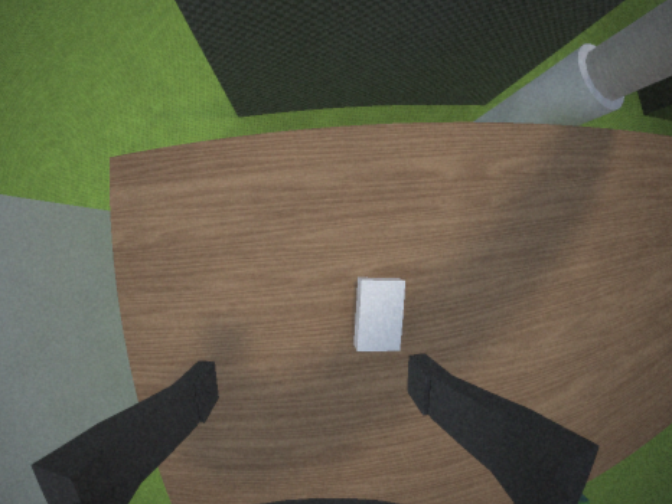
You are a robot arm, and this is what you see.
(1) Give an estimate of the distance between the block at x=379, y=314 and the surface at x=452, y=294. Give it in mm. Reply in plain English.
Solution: I'd say 76 mm.
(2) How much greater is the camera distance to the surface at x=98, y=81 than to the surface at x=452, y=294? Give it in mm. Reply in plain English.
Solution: My estimate is 723 mm.
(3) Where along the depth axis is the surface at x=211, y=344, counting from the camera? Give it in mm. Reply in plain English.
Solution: About 283 mm from the camera.
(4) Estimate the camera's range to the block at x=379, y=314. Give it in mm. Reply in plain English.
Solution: It's 275 mm away.
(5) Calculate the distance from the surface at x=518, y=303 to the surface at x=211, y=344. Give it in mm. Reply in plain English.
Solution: About 294 mm, straight-line.
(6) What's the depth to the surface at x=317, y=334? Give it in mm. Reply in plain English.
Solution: 291 mm, roughly.
